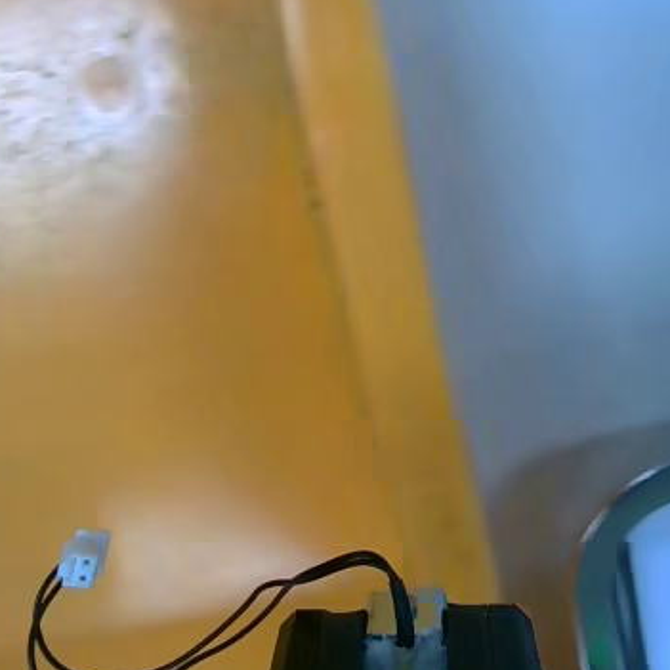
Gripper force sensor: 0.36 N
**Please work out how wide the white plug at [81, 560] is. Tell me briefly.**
I'd say 1.3 cm.

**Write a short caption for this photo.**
Wired connector on a wooden surface

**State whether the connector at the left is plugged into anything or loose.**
Loose, not plugged in

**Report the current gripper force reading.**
0.36 N

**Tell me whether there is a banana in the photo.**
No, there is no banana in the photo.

